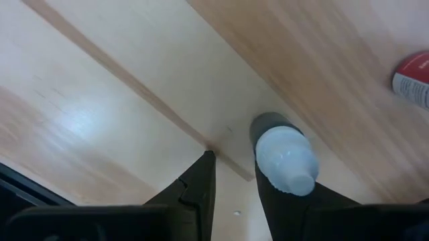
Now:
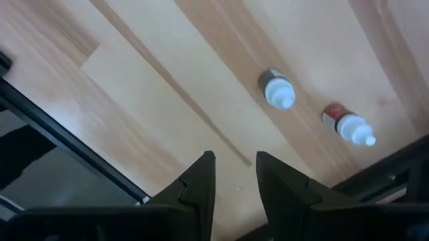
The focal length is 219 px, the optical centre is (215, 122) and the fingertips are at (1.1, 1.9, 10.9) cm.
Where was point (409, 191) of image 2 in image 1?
out of view
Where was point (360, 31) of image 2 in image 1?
out of view
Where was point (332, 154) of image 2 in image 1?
[404, 152]
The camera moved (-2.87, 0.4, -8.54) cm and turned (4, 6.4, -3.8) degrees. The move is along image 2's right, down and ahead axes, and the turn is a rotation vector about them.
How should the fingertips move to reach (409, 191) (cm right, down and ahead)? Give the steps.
Match in image 1: out of view, so can't triangulate
Estimated depth ≈ 18.4 cm
Right of the camera ≈ 16.5 cm
Down from the camera ≈ 5.9 cm
From the fingertips = (right, down, depth) - fingertips = (16.5, 5.9, 18.4) - (1.1, 1.9, 10.9) = (15.4, 4.0, 7.5) cm
Between the fingers? no
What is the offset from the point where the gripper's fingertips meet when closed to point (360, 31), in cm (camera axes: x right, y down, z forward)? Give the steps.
Match in image 1: out of view, so can't triangulate
Estimated depth ≈ 15.1 cm
Right of the camera ≈ 10.1 cm
Down from the camera ≈ -6.4 cm
From the fingertips = (right, down, depth) - fingertips = (10.1, -6.4, 15.1) - (1.1, 1.9, 10.9) = (9.0, -8.3, 4.2) cm
Between the fingers? no
